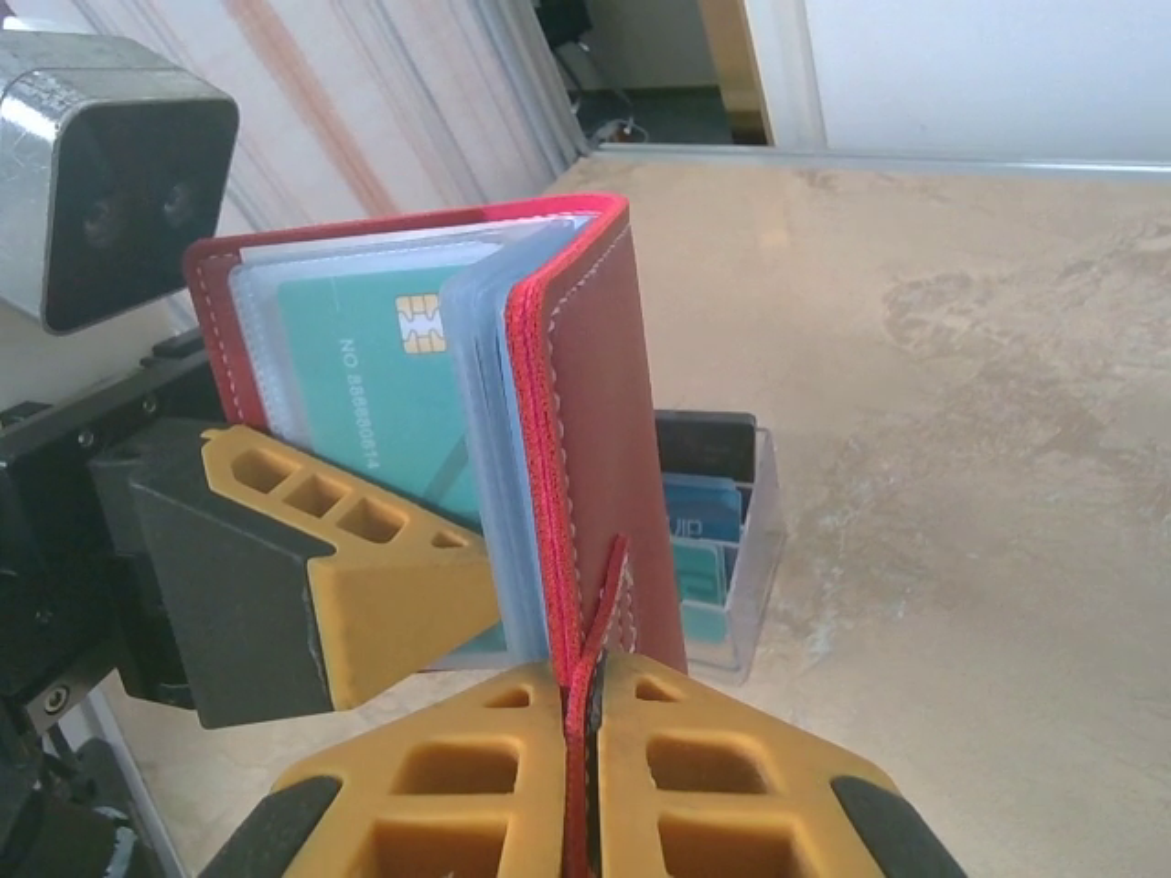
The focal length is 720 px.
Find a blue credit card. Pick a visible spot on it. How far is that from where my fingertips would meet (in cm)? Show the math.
Where the fingertips would meet: at (586, 694), depth: about 9.4 cm
Blue credit card: at (701, 502), depth: about 38.0 cm
Ahead = object depth - fingertip depth = 38.0 - 9.4 = 28.6 cm
Right of the fingertips: about 6.3 cm
Down from the fingertips: about 0.2 cm
Total distance = sqrt(ahead^2 + right^2 + down^2) = sqrt(28.6^2 + 6.3^2 + 0.2^2) = 29.3 cm
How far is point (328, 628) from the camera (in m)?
0.127
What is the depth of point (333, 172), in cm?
72.6
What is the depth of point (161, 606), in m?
0.148
